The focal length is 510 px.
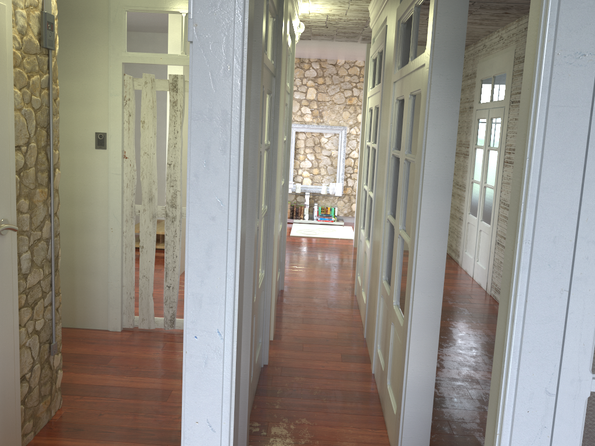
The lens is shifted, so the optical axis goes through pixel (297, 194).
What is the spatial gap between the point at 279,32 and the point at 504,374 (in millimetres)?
2774

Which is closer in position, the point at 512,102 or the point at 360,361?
the point at 360,361

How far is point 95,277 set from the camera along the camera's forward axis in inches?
167

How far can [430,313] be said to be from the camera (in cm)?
247

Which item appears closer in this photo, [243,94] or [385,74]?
[243,94]

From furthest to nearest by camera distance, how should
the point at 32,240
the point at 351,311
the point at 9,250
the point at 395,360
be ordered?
the point at 351,311 > the point at 395,360 > the point at 32,240 > the point at 9,250

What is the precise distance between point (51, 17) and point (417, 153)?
203cm

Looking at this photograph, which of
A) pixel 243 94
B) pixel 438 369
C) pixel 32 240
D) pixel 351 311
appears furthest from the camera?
pixel 351 311

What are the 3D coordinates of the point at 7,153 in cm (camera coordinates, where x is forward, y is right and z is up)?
(238, -134, 19)

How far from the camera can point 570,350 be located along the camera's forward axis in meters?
1.25

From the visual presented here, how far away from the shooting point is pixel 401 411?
8.46 ft

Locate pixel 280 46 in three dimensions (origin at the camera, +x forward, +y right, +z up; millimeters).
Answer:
(3508, -113, 1010)

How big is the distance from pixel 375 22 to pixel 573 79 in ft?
13.2

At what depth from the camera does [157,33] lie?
24.4 ft

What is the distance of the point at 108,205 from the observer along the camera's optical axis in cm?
414

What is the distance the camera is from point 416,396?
8.30 feet

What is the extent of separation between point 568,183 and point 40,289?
8.68 feet

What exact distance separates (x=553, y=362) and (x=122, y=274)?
3650 millimetres

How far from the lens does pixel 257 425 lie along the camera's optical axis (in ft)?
9.93

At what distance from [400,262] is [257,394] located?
51.5 inches

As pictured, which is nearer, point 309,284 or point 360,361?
point 360,361

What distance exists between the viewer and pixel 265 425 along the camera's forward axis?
9.96 feet

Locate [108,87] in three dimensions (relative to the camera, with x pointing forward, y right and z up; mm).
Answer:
(4022, -1474, 831)
